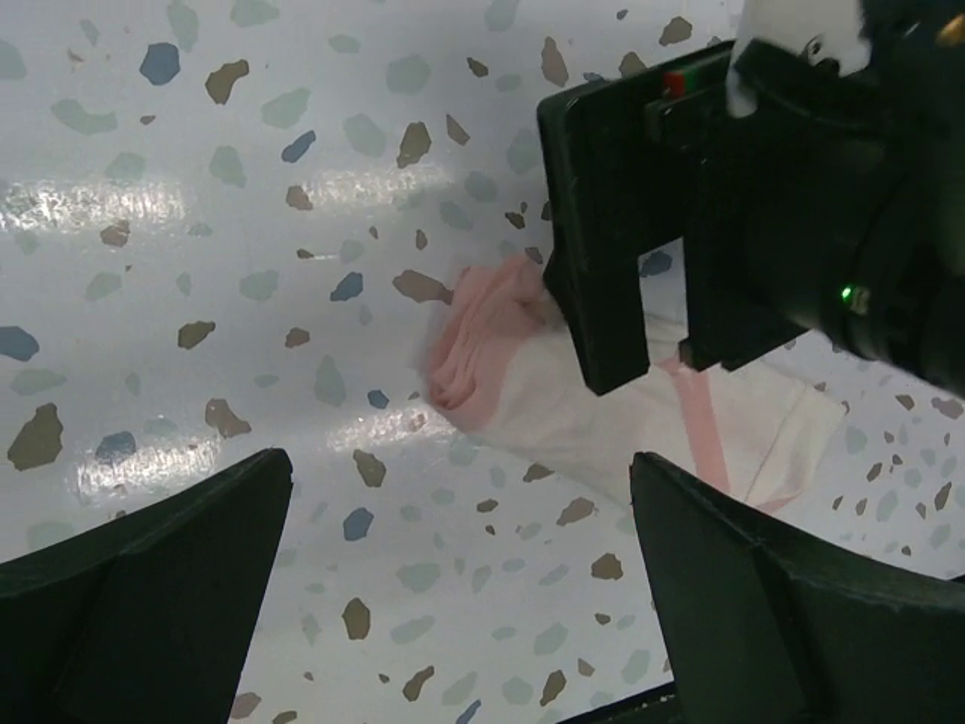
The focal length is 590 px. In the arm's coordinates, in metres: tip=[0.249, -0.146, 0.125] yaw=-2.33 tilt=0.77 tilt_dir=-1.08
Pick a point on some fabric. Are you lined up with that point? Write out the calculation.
Fabric: pixel (751, 429)
Going straight down, the gripper lands at: (393, 393)
Gap right in the picture ≈ 0.197 m
Gap up in the picture ≈ -0.028 m
Picture right, in the arm's axes = (cos(yaw), sin(yaw)) = (cos(-2.33), sin(-2.33)) = (-0.688, -0.725)
Picture up, in the arm's axes = (-sin(yaw), cos(yaw)) = (0.725, -0.688)
Move = gap right · picture right + gap up · picture up = 0.197 · (-0.688, -0.725) + (-0.028) · (0.725, -0.688) = (-0.156, -0.124) m
New position = tip + move = (0.249, -0.146) + (-0.156, -0.124) = (0.093, -0.270) m
Length of the move = √((-0.156)² + (-0.124)²) = 0.199 m
Lined up (within 0.02 m)? 0.199 ≥ 0.02, so no
